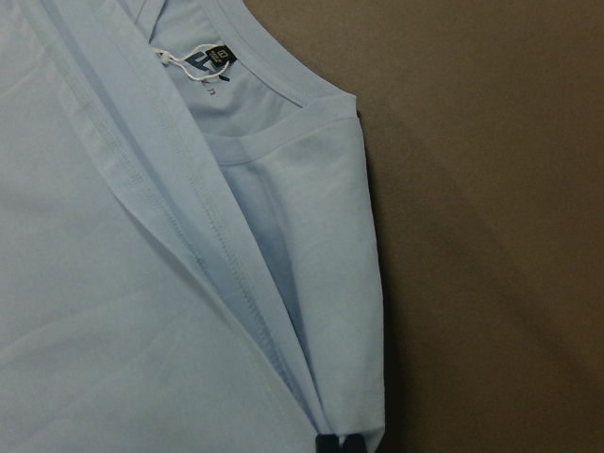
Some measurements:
Seen from the camera, which is farther off, the spot at [254, 138] or the spot at [325, 274]?
[A] the spot at [254, 138]
[B] the spot at [325, 274]
A
What's the range from the camera to the spot at [143, 387]?
[A] 14cm
[B] 23cm
B
How much depth separates the spot at [125, 278] from the spot at [98, 41]?
[A] 5cm
[B] 9cm
A
Guess how far the spot at [288, 198] is from the lens.
[A] 24cm
[B] 48cm
A
